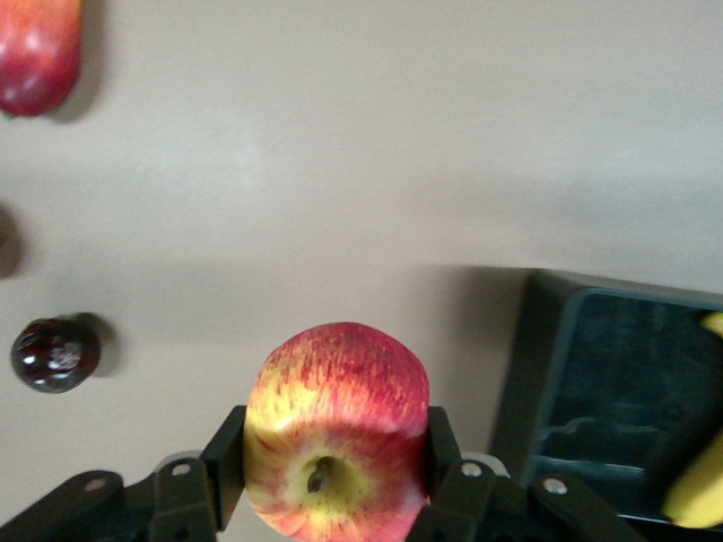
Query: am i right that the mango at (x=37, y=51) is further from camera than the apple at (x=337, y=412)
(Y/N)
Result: Y
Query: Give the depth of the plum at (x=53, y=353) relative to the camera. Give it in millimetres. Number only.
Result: 342
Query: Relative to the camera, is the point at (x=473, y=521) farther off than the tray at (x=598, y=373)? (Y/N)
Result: N
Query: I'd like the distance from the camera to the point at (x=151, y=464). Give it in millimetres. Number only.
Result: 415
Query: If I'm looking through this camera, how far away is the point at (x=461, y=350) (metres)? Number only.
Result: 0.379
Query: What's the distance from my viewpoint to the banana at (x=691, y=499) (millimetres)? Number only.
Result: 369
